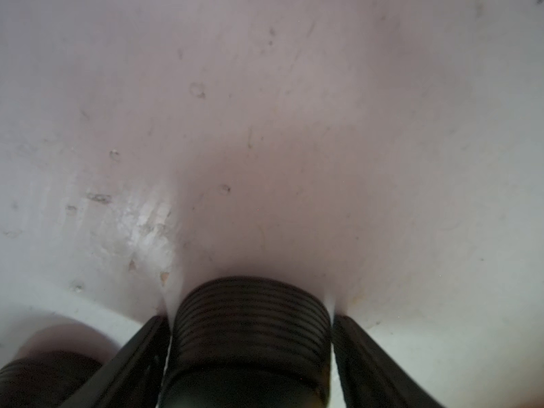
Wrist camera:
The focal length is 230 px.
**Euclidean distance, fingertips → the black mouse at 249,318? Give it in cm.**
2.2

